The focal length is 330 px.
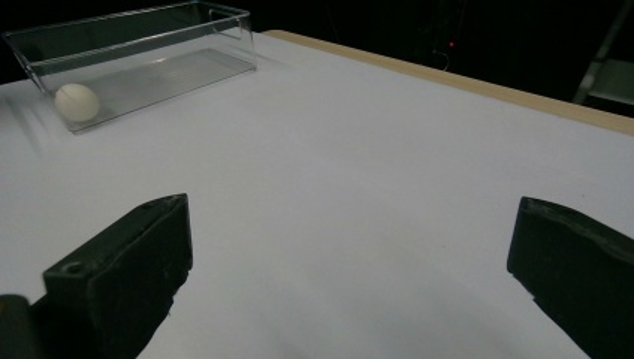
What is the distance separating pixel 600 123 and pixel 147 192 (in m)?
0.470

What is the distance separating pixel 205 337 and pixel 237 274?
4.1 cm

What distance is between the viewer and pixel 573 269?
0.230 ft

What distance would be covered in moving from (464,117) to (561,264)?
12.26 inches

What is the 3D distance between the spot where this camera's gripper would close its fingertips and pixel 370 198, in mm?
149

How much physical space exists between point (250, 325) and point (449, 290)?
0.117m

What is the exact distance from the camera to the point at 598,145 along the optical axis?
0.302 m

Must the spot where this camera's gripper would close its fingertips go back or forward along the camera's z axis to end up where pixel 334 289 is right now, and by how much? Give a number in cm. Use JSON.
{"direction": "forward", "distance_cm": 8.3}

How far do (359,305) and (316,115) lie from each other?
23.2cm

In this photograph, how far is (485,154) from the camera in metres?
0.298

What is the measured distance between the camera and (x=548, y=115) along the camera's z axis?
0.352 metres

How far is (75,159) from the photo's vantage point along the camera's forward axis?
31.9 centimetres

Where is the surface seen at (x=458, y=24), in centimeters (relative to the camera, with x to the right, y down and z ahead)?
(65.7, -71.6, 149.7)

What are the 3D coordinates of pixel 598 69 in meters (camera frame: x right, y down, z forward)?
(1.131, -0.439, 1.293)

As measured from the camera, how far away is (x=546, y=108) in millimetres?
389

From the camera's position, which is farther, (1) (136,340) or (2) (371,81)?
(2) (371,81)

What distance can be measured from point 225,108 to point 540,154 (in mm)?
335

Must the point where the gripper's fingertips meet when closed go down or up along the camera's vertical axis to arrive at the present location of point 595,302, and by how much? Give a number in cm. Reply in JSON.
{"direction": "down", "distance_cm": 1.9}

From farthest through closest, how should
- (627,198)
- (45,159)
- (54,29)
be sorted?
(54,29), (45,159), (627,198)

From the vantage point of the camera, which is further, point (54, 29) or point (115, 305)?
point (54, 29)

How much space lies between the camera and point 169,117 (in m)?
0.379

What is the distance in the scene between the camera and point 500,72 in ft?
4.316

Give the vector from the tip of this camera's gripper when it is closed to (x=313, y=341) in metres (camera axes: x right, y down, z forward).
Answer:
(-0.011, 0.079, 0.058)

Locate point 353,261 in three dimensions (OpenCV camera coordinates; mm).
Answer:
(24, 53, 211)

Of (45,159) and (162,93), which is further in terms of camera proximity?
(162,93)

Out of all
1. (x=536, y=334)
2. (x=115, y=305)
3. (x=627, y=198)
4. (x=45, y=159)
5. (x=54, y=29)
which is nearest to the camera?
(x=115, y=305)

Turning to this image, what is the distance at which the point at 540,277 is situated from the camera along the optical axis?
0.079m
